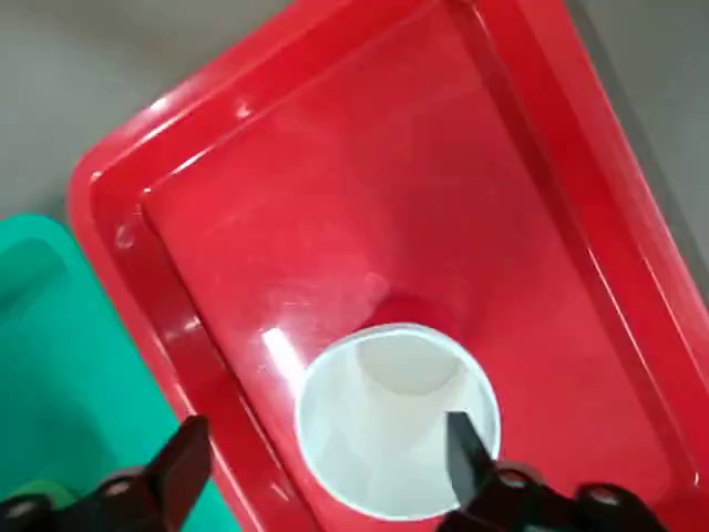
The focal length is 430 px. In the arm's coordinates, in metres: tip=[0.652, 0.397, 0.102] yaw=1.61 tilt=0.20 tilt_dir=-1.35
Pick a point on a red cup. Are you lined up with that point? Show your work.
Red cup: pixel (387, 420)
Going straight down, the gripper lands at: (369, 345)
Gap right in the image: about 0.014 m
Gap up in the image: about -0.027 m
Image right, in the arm's axes = (cos(yaw), sin(yaw)) = (cos(1.61), sin(1.61)) = (-0.039, 0.999)
Image up, in the arm's axes = (-sin(yaw), cos(yaw)) = (-0.999, -0.039)
Move = gap right * image right + gap up * image up = 0.014 * (-0.039, 0.999) + (-0.027) * (-0.999, -0.039) = (0.026, 0.015) m
Goal = tip + move = (0.652, 0.397) + (0.026, 0.015) = (0.678, 0.412) m
Distance to move = sqrt(0.026^2 + 0.015^2) = 0.030 m
Lined up (within 0.02 m)? 0.030 >= 0.02, so no
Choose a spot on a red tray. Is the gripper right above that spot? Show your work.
Red tray: pixel (532, 334)
Going straight down, the gripper lands at: (369, 345)
Gap right in the image: about 0.086 m
Gap up in the image: about 0.007 m
Image right, in the arm's axes = (cos(yaw), sin(yaw)) = (cos(1.61), sin(1.61)) = (-0.039, 0.999)
Image up, in the arm's axes = (-sin(yaw), cos(yaw)) = (-0.999, -0.039)
Move = gap right * image right + gap up * image up = 0.086 * (-0.039, 0.999) + 0.007 * (-0.999, -0.039) = (-0.010, 0.086) m
Goal = tip + move = (0.652, 0.397) + (-0.010, 0.086) = (0.642, 0.483) m
Distance to move = sqrt((-0.010)^2 + 0.086^2) = 0.087 m
Lined up (within 0.02 m)? 0.087 >= 0.02, so no
